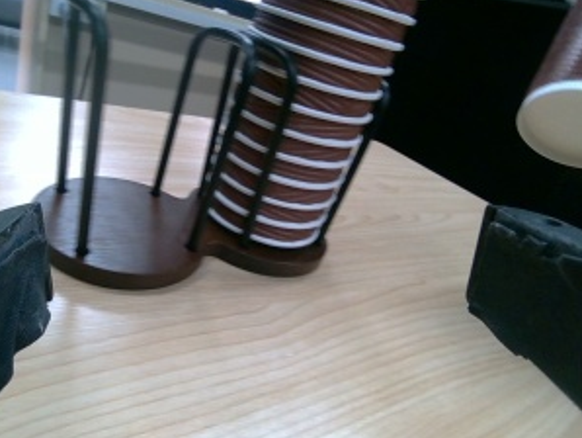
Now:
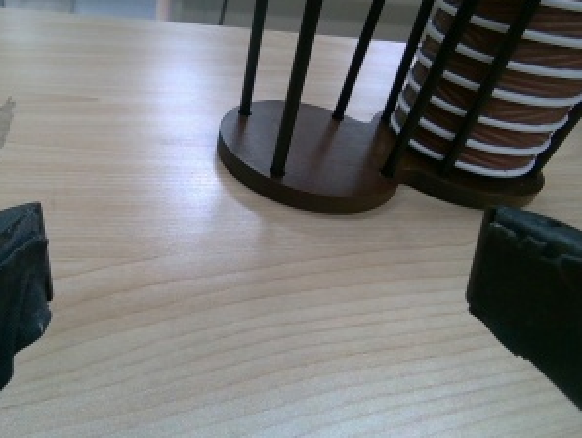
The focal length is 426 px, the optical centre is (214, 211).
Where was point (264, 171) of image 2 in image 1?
[69, 250]
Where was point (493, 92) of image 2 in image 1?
[270, 177]
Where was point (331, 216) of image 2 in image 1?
[135, 292]
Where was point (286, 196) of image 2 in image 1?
[89, 275]
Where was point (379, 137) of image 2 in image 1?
[191, 212]
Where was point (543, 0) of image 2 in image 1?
[295, 109]
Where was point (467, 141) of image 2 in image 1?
[257, 218]
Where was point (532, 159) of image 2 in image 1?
[314, 231]
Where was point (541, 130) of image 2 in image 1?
[314, 208]
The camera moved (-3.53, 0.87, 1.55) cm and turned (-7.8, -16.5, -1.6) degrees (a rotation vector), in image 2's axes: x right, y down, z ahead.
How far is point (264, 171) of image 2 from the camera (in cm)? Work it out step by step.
Match in image 1: (69, 250)
Lens distortion: small
Corrected for the turn = (69, 250) rotated by (7.8, 16.5, 1.6) degrees = (197, 189)
Disparity in x = 197 - 264 = -67 px
Pixels from centre = 197 - 214 = -17 px
Depth = (focal length × move right - pixels from centre × move ahead) / disparity = (426 × (-3.53) - (-17) × 1.55) / (-67) = (-1503.78 - (-26.35)) / (-67) = -1477.43 / (-67) = 22.1 cm
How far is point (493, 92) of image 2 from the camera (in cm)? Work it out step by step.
Match in image 1: (270, 177)
Lens distortion: small
Corrected for the turn = (270, 177) rotated by (7.8, 16.5, 1.6) degrees = (408, 115)
Disparity in x = 408 - 493 = -85 px
Pixels from centre = 408 - 214 = 194 px
Depth = (focal length × move right - pixels from centre × move ahead) / disparity = (426 × (-3.53) - 194 × 1.55) / (-85) = (-1503.78 - 300.7) / (-85) = -1804.48 / (-85) = 21.2 cm
